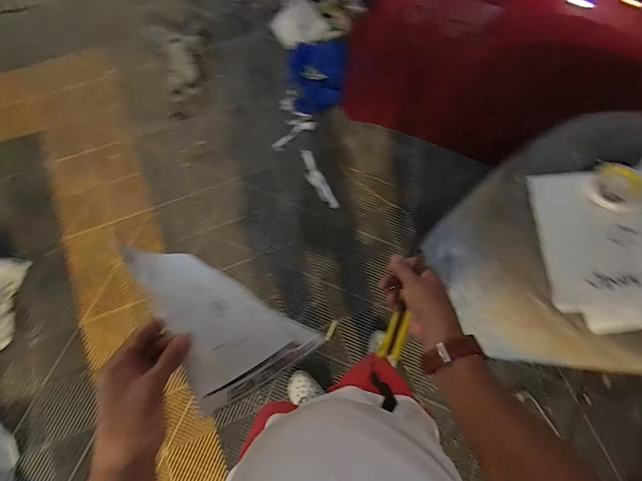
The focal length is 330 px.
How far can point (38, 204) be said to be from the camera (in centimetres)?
163.7

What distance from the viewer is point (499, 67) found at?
4.113 feet

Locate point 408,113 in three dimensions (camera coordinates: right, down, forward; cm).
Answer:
(39.0, -56.6, 149.4)

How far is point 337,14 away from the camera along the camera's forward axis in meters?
1.71

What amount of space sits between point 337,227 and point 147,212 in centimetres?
88.6

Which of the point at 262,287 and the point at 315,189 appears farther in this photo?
the point at 315,189

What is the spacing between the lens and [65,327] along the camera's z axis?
1397mm

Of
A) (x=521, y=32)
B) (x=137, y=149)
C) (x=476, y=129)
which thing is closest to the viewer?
(x=521, y=32)

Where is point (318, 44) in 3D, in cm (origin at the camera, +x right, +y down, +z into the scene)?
(-1.0, -99.8, 170.0)

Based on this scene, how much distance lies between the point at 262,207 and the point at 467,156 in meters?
0.92

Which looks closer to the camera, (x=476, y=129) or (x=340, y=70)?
(x=476, y=129)

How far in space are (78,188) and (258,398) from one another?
1.19m

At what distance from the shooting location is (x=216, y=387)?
390mm

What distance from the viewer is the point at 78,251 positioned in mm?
1465

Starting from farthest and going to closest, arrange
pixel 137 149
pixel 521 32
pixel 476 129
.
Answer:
1. pixel 137 149
2. pixel 476 129
3. pixel 521 32

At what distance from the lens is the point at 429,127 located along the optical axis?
1455 millimetres

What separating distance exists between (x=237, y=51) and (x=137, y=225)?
0.96 m

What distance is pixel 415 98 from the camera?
146.4 centimetres

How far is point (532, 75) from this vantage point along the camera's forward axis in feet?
3.93

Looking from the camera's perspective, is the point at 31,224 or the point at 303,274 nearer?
the point at 303,274

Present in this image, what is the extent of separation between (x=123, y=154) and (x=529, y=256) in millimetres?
1640

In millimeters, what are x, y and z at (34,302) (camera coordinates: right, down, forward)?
(-1191, 259, 1392)

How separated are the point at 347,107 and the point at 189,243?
0.99 m
